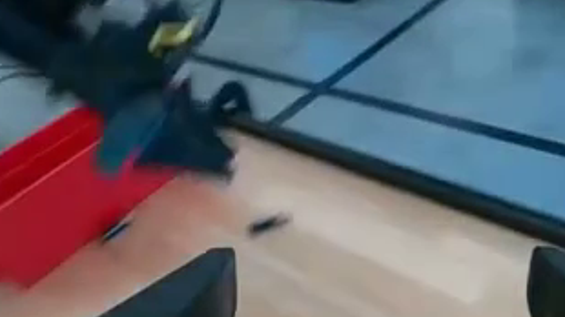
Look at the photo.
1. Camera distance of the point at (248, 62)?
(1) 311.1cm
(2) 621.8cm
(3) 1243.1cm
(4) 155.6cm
1
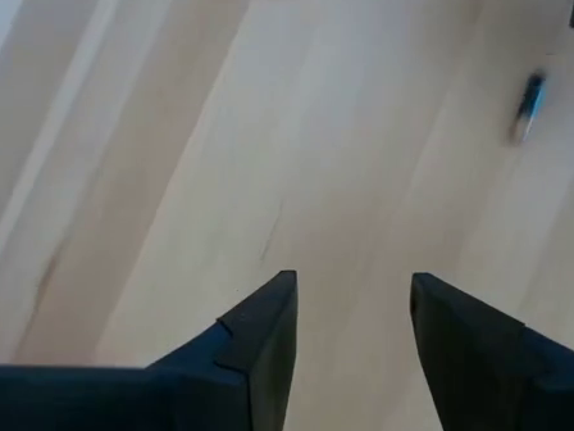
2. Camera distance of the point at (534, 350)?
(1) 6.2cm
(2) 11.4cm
1
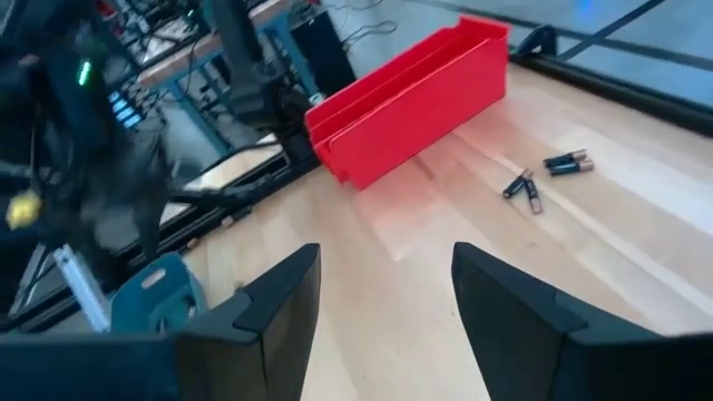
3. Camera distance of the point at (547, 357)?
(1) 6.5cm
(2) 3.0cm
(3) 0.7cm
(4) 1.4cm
1
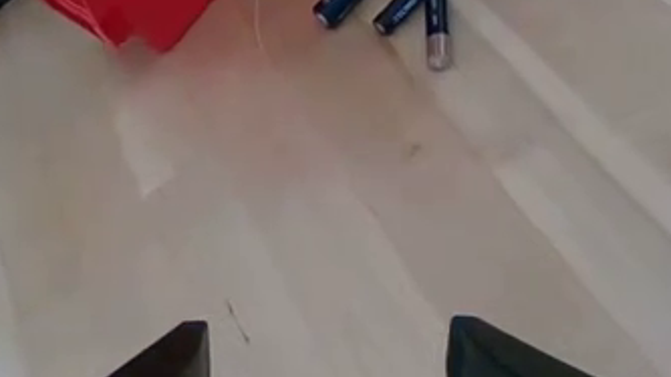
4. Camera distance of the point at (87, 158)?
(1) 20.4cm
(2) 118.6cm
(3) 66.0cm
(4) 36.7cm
4
